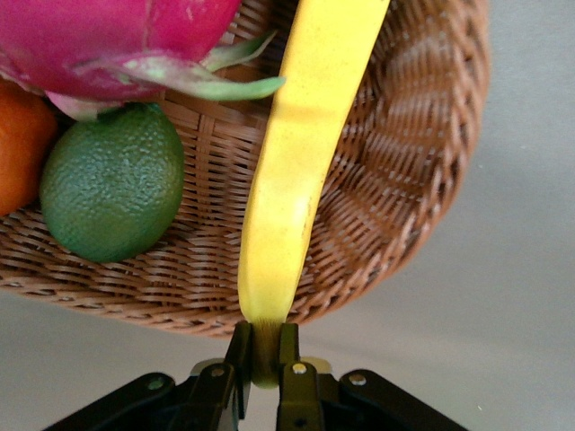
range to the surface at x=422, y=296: 10.6 in
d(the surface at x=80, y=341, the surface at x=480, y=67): 12.5 in
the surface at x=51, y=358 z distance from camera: 10.8 in
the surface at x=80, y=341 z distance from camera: 10.6 in
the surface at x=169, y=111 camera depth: 7.4 in
